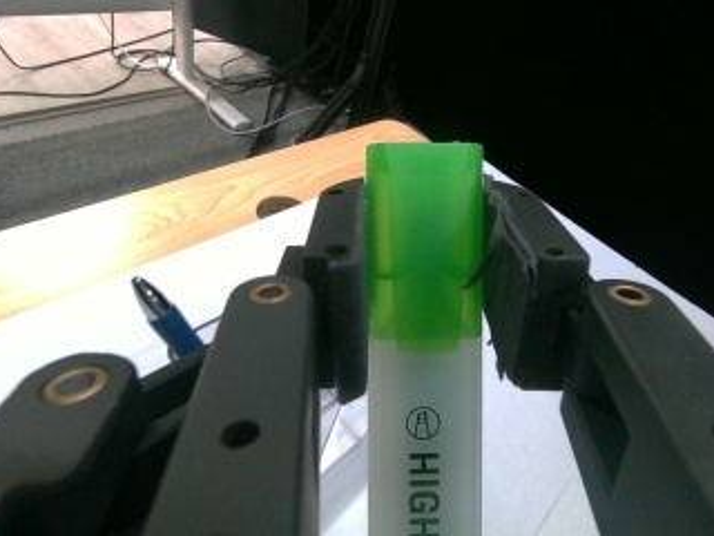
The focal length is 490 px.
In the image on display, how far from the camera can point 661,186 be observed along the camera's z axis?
1.00m

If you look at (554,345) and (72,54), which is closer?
(554,345)

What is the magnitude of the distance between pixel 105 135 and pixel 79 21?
0.81m

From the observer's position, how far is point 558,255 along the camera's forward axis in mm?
81

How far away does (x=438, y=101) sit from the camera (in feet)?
4.43

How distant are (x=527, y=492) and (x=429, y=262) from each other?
0.25m

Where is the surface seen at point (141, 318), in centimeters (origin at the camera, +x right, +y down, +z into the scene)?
(-13.8, 3.2, 32.1)

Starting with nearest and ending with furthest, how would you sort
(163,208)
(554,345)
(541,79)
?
(554,345), (163,208), (541,79)

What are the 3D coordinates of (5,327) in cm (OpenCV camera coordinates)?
(-20.6, 3.5, 29.8)

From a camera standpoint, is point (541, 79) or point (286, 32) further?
point (286, 32)

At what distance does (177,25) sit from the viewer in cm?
166.5

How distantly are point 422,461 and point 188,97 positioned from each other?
1.88 m

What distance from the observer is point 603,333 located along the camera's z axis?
0.231 ft

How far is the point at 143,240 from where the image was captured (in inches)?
15.56

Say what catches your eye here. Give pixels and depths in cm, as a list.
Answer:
- pen [163,320]: 18.2 cm
- highlighter [422,336]: 10.2 cm

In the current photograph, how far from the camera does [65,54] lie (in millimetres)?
1775

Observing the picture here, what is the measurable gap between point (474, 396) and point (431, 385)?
0.034 feet

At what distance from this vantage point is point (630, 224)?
3.529 ft
